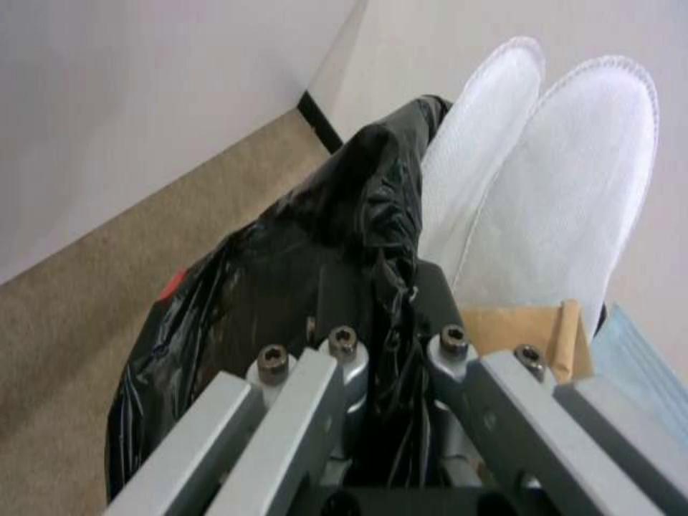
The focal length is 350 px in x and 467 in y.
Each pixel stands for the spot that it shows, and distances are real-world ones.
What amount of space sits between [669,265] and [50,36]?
50.03 inches

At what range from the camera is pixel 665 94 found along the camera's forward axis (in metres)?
0.776

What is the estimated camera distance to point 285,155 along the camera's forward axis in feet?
2.874

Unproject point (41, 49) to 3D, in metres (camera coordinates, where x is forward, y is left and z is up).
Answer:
(0.269, 0.234, 0.122)

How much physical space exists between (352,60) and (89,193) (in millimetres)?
727

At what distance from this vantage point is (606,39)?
2.554 feet

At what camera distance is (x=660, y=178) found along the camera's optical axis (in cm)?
83.2

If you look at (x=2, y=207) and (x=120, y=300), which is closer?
(x=2, y=207)

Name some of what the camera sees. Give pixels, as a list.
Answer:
- black bag (301,243)
- pale blue mask (644,373)

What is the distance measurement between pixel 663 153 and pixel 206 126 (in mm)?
1029

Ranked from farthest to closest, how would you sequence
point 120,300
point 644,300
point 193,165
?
point 644,300 → point 193,165 → point 120,300

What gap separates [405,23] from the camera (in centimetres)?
89.7

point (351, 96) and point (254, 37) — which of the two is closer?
point (254, 37)

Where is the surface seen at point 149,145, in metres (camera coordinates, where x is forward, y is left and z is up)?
(0.488, 0.271, 0.118)

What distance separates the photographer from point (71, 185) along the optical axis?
1.330ft

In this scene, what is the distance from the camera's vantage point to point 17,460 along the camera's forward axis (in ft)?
1.217

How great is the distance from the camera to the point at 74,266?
47.6cm

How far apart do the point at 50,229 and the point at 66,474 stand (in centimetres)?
22.0
